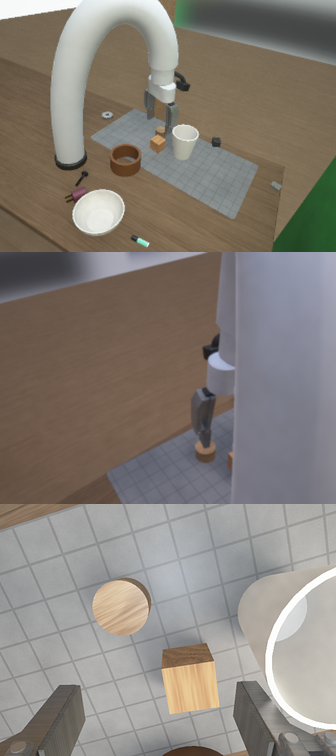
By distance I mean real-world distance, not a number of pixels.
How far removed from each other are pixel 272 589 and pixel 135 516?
110 millimetres

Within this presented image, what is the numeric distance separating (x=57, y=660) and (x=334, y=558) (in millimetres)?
237

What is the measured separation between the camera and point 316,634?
17.5 cm

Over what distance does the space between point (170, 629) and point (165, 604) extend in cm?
2.2

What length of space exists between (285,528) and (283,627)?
75 millimetres

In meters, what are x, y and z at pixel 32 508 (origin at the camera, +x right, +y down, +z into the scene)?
(-0.096, -0.087, 0.174)

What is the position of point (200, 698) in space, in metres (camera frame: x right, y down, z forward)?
(0.024, 0.050, 0.173)

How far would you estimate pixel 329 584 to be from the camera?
5.85 inches

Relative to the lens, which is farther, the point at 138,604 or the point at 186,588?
the point at 186,588

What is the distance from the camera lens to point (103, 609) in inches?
6.63

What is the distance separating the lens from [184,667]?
0.547 feet

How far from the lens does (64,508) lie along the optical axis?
0.173 m

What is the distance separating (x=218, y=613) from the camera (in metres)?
0.193

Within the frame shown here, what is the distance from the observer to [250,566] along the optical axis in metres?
0.182

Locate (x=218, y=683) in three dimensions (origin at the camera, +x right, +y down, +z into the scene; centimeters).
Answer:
(4.5, 4.7, 21.2)

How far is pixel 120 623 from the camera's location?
171mm

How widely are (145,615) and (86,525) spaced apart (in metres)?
0.079

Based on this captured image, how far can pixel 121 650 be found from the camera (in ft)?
0.667

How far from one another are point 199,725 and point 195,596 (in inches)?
4.82
